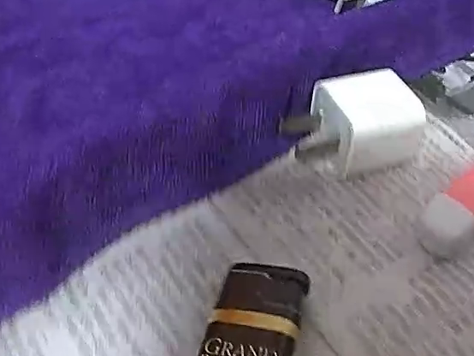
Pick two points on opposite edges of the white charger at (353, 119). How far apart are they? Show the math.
True size: about 3.2 cm
Edges: (345, 76), (364, 173)
Size in the image = sqrt((364 - 345)^2 + (173 - 76)^2) = 99 px
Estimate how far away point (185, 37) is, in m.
0.213
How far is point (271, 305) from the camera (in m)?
0.130
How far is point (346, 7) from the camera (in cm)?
21.4
